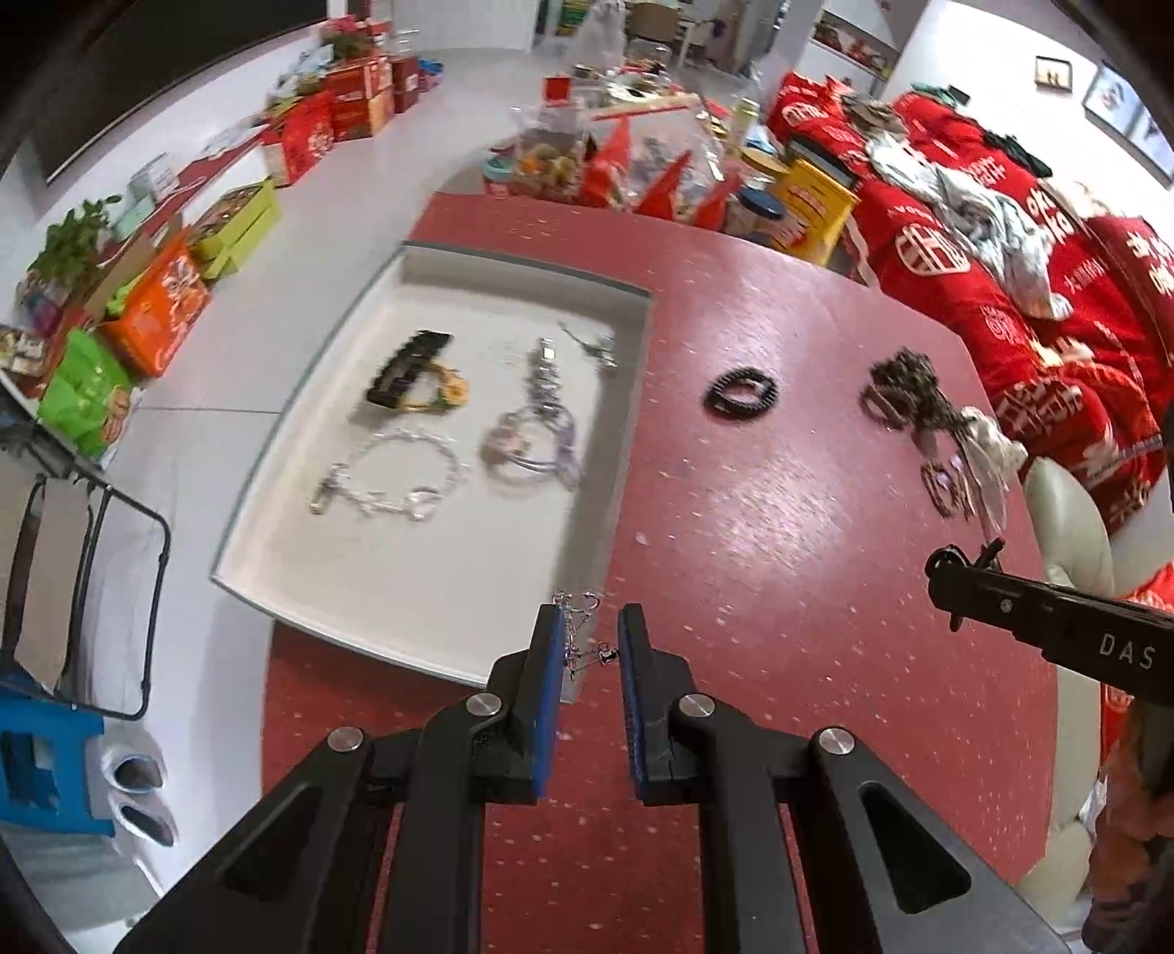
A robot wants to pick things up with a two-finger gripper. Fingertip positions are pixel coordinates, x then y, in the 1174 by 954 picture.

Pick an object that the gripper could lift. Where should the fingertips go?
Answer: [[522, 387], [572, 386]]

